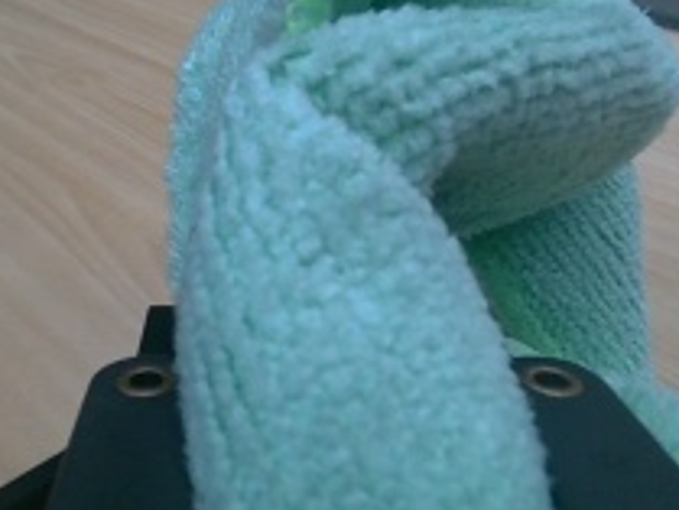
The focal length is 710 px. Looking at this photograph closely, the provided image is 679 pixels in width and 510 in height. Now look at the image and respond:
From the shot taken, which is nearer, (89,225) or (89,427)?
(89,427)

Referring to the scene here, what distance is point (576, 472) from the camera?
0.224 ft

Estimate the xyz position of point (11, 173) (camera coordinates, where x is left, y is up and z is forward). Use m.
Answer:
(0.166, 0.041, 0.338)

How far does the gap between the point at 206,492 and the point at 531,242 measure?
0.278ft

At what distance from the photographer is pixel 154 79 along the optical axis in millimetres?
387

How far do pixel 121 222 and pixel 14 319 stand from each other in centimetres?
6.4

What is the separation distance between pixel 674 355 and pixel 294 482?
0.227 meters

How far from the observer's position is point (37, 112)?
14.70 inches

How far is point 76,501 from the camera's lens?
6.0 centimetres

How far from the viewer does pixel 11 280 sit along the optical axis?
288mm

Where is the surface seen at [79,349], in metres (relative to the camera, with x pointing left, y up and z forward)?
(0.101, -0.037, 0.264)

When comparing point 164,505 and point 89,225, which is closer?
point 164,505

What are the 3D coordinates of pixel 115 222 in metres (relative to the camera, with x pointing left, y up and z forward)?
(0.102, 0.015, 0.310)

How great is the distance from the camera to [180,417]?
0.073 meters

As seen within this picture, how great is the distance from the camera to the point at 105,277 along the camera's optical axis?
0.288 meters

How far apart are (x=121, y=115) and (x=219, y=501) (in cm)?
33.7

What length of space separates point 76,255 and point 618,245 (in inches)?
9.13

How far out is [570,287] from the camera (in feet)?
0.430

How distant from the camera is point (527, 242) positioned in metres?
0.130

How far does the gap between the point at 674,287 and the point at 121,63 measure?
12.02 inches
